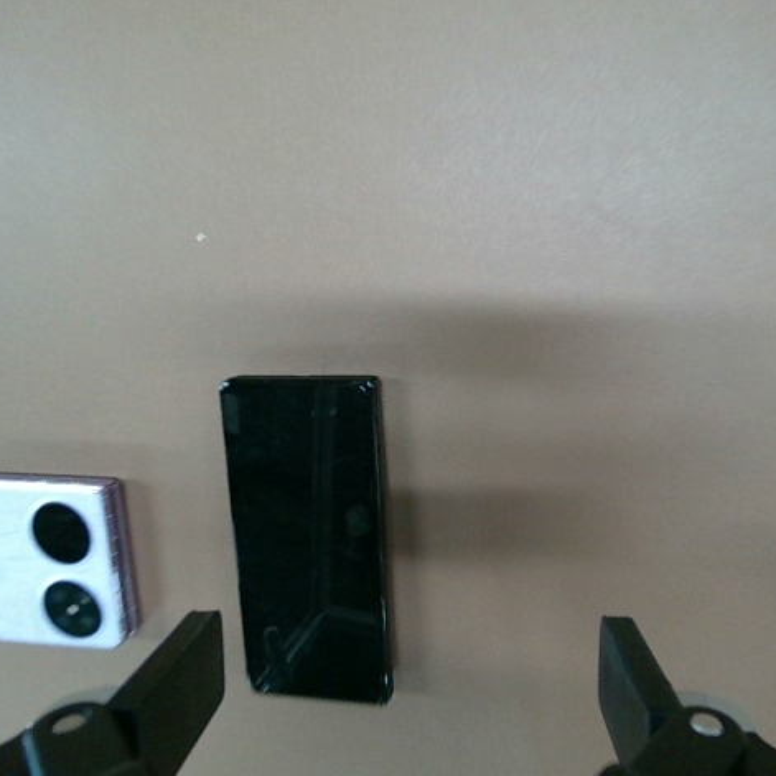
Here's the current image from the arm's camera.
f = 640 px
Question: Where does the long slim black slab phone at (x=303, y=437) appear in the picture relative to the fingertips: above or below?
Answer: above

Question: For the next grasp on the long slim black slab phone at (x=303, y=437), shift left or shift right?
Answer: left

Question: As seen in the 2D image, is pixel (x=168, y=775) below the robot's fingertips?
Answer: yes

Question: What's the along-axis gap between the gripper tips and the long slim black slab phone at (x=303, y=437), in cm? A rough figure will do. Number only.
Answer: 12

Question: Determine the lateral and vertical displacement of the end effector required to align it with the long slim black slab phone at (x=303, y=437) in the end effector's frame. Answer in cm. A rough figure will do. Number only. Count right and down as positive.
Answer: [-6, -3]

